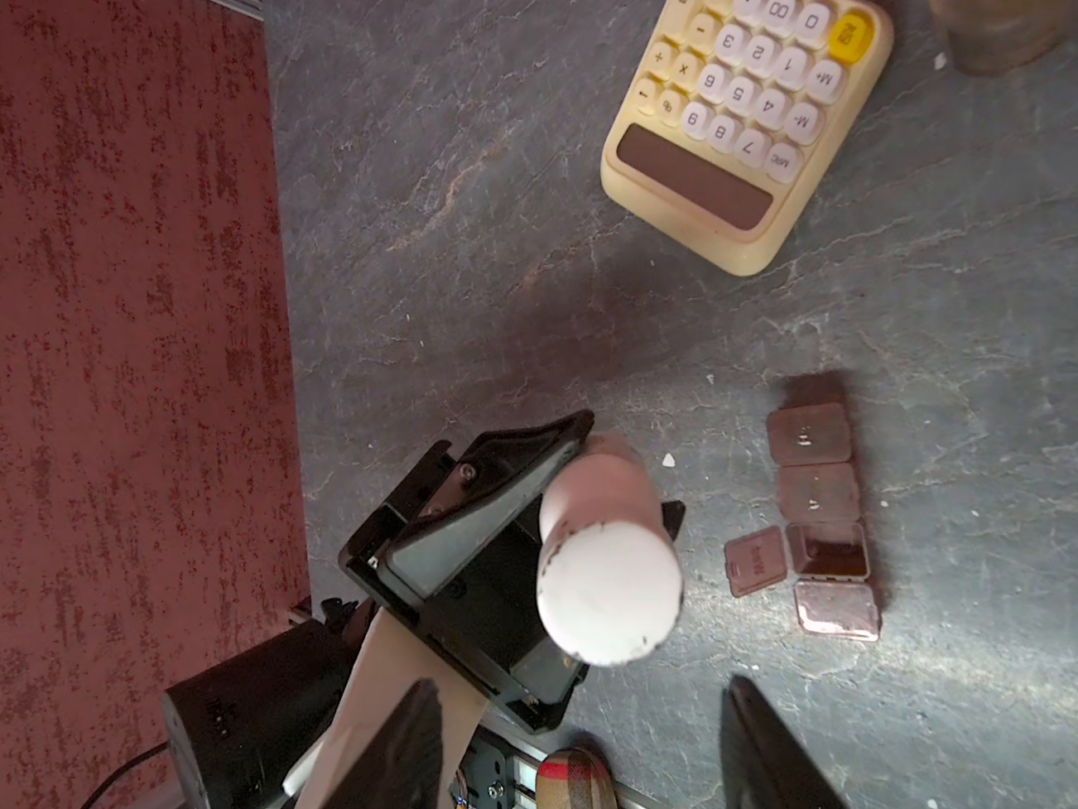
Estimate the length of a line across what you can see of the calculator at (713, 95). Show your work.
Real span ≈ 12.2 cm
Endpoints: (641, 59), (834, 155)
Span in the image = sqrt((834 - 641)^2 + (155 - 59)^2) = 216 px
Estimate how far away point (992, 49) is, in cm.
21.6
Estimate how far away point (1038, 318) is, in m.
0.248
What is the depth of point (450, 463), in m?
0.241
